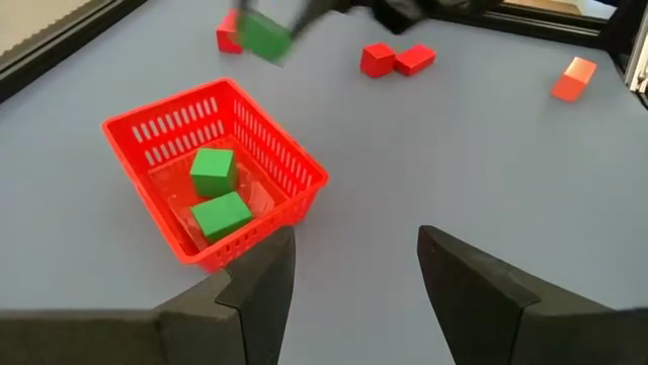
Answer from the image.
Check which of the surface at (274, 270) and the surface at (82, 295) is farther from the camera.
the surface at (82, 295)
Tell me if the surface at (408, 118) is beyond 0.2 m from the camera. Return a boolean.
true
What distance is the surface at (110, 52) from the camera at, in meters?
approximately 0.407 m
